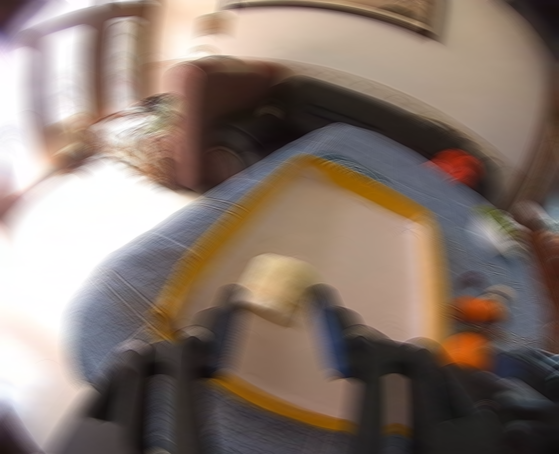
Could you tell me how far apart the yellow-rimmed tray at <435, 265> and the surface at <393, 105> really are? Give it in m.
roughly 1.676 metres
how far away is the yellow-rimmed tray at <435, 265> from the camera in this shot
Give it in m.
roughly 0.210 metres
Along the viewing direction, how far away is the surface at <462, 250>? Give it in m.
roughly 0.307 metres
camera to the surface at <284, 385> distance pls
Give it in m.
roughly 0.135 metres
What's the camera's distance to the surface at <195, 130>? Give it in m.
roughly 1.112 metres
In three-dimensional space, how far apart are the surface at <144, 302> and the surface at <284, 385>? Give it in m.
roughly 0.135 metres
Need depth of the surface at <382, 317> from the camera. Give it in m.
roughly 0.192 metres
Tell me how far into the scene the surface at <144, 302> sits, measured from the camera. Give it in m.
roughly 0.154 metres
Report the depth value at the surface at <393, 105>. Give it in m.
roughly 1.295 metres
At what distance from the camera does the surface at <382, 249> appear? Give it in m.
roughly 0.265 metres
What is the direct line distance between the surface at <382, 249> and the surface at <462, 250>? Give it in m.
roughly 0.226 metres
